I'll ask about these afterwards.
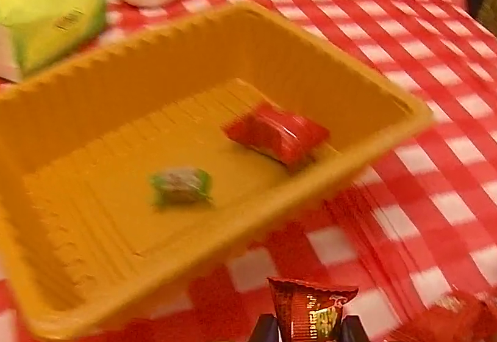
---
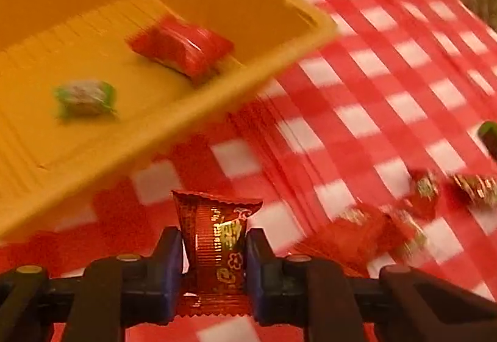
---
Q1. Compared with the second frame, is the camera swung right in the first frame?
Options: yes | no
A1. no

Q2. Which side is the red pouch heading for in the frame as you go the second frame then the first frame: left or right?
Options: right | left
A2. right

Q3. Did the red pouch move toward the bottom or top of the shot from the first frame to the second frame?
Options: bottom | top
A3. top

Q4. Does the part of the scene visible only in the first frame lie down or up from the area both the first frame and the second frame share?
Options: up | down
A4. up

